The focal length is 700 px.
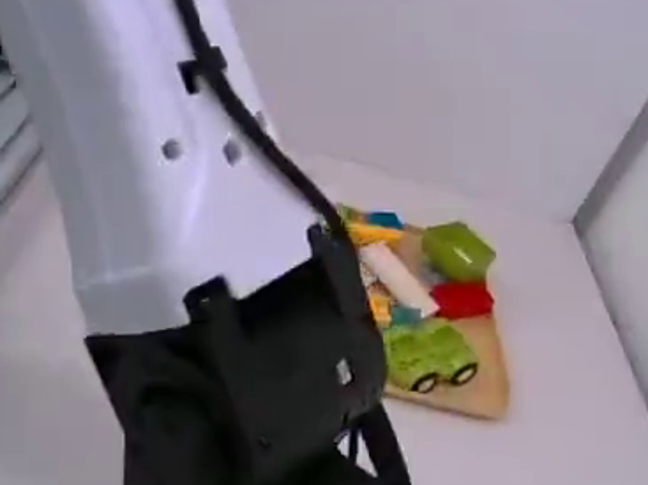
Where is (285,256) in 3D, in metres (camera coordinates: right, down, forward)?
(-0.011, 0.004, 0.198)

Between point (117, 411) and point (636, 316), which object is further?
point (636, 316)

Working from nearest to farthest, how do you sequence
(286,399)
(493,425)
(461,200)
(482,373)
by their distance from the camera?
1. (286,399)
2. (493,425)
3. (482,373)
4. (461,200)

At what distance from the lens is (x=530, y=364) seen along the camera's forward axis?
0.710m

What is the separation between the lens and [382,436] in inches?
9.50

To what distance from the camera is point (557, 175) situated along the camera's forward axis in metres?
0.937

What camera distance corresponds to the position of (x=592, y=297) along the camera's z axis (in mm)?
848

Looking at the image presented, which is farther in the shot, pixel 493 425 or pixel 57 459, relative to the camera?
pixel 493 425

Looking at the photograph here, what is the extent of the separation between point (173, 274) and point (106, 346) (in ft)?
0.135

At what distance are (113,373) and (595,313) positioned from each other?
2.400 ft

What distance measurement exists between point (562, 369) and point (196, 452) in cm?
61.2

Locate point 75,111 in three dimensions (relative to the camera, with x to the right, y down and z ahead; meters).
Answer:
(-0.064, -0.033, 0.178)

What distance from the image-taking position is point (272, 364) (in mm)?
188

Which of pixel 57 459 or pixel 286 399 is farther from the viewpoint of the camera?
pixel 57 459

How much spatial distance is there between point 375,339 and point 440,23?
679 mm

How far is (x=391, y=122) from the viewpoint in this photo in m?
0.902

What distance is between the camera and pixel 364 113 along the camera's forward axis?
0.896 m

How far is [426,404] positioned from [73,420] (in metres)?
0.300

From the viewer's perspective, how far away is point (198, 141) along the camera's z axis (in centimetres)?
18.0

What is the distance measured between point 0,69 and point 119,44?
0.701 meters

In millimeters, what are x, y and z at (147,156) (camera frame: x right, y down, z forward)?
(-44, -21, 172)

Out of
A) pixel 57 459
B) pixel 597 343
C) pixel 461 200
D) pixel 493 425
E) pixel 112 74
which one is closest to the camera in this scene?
pixel 112 74

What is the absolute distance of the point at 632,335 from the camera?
81.0cm
